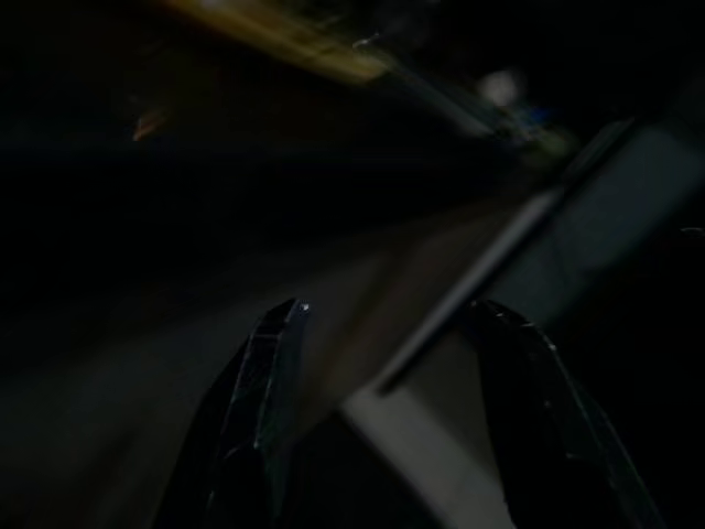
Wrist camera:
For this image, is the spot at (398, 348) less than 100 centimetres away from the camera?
Yep
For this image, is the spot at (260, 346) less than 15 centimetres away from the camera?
Yep
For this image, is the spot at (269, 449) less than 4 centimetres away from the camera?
Nope
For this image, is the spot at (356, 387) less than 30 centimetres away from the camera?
Nope
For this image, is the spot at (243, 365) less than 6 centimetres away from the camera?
Nope
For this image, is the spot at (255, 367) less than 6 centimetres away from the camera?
Nope
